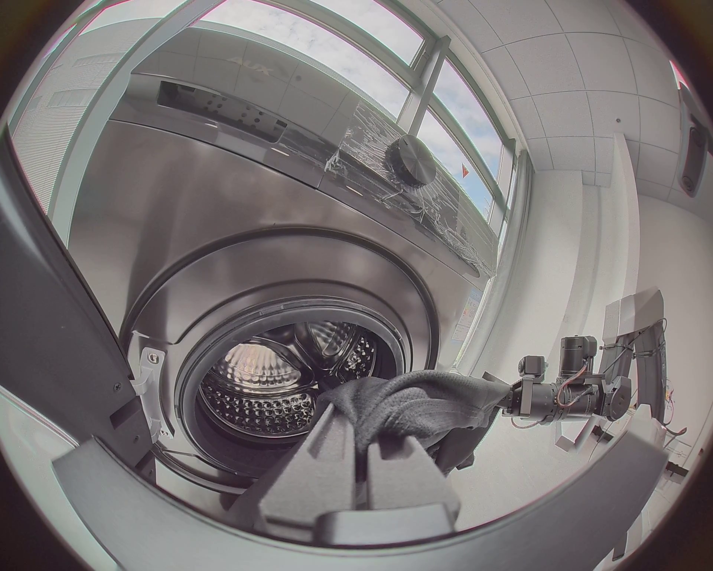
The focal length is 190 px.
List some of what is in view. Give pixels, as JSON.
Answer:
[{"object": "drum", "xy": [282, 379]}, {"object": "black garment", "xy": [416, 405]}]

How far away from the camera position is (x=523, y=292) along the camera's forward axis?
1.729 metres

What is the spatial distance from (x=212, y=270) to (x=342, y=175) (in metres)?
0.137

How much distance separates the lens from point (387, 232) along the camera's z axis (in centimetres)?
19.6

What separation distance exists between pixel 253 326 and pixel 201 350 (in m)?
0.054

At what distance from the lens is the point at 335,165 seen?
147mm

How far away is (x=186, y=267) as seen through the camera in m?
0.123

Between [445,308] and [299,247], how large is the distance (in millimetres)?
234

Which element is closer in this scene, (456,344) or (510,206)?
(456,344)

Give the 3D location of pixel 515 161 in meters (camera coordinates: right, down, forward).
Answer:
(1.938, -1.502, 1.665)

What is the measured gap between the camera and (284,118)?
11.3 centimetres

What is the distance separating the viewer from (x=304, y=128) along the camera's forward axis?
0.400ft

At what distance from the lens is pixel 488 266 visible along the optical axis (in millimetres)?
310

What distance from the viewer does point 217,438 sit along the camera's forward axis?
19.3 cm

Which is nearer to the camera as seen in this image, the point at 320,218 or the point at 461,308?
the point at 320,218

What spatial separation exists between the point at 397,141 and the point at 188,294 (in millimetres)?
239

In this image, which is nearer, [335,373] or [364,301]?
[364,301]

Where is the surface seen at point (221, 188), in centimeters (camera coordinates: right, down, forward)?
(-9.9, -7.1, 11.4)
